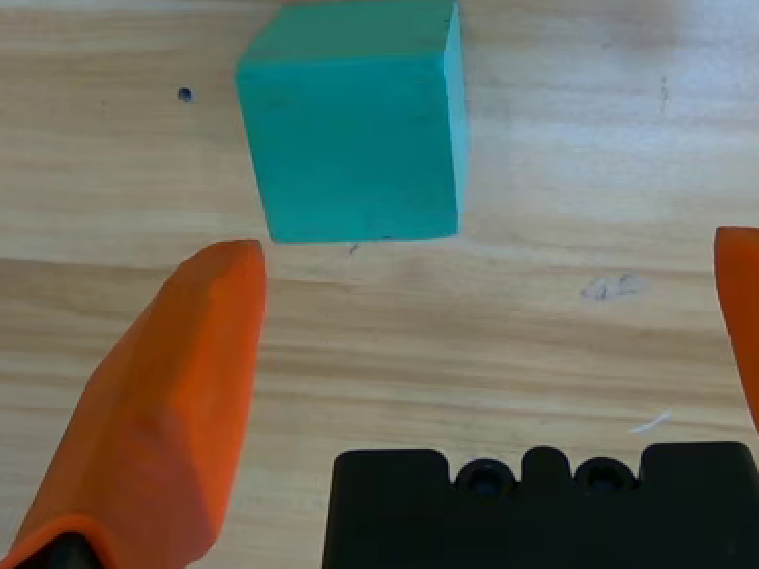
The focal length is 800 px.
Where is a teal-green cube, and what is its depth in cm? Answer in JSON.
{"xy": [351, 86], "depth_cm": 14.9}
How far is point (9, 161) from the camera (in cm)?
21.1
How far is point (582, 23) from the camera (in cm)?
18.1
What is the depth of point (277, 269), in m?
0.223
